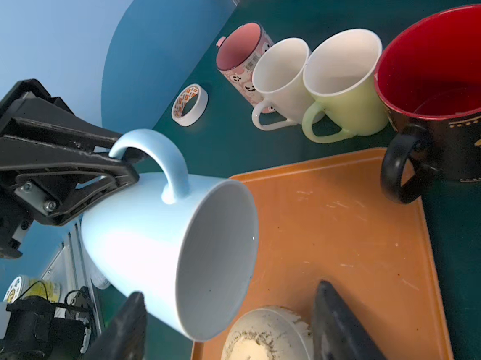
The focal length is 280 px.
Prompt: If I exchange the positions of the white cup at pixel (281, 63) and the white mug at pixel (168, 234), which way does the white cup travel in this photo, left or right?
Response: Left.

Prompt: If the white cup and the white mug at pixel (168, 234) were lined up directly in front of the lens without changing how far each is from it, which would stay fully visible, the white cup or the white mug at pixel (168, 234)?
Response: The white mug.

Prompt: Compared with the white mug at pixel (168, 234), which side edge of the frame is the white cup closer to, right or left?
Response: Right.

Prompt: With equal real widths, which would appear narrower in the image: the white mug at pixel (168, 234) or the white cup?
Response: The white cup.

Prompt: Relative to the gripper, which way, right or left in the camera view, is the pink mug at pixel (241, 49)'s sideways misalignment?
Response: Right.

